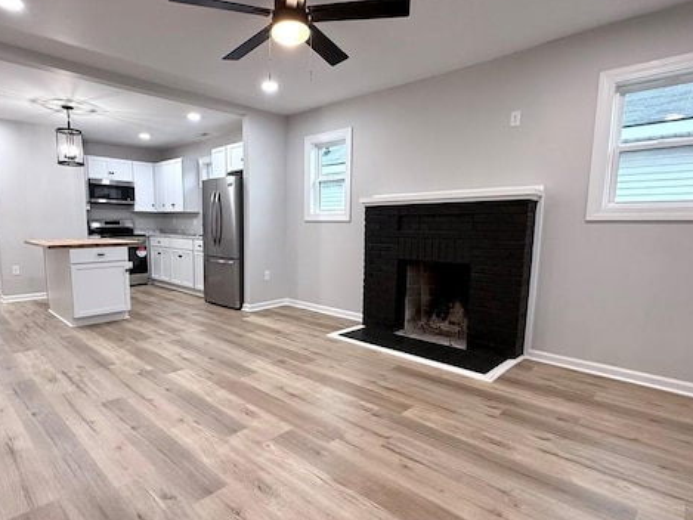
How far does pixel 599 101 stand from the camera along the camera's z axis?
3.18m

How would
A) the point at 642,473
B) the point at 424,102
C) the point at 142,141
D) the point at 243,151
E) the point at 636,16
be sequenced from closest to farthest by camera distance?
the point at 642,473
the point at 636,16
the point at 424,102
the point at 243,151
the point at 142,141

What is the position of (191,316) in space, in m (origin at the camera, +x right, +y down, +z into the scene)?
(-1.96, 0.72, 4.54)

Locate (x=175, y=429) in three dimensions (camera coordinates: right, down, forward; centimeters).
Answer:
(-98, 96, 203)

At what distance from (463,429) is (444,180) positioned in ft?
8.09

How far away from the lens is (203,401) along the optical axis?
2379 millimetres

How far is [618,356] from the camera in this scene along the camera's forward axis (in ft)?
10.4

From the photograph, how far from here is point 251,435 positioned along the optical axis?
2037 mm

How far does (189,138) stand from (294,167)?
101 inches

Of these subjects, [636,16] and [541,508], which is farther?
[636,16]

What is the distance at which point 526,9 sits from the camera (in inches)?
111

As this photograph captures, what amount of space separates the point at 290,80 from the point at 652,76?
9.44 feet

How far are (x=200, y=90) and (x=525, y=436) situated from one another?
4300mm

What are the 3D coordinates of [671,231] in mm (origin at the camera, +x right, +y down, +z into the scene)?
(2204, -185, 2981)

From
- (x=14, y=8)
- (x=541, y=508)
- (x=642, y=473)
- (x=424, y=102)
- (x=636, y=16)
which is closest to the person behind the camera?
(x=541, y=508)

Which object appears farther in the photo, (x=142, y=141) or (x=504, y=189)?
(x=142, y=141)

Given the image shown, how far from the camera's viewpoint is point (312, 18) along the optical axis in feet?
7.09

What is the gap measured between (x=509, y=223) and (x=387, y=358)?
151 centimetres

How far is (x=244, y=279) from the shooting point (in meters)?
5.00

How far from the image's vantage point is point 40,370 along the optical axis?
268 centimetres

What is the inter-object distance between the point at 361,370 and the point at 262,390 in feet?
2.76

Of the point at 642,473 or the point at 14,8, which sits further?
the point at 14,8

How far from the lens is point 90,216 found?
6.55 metres
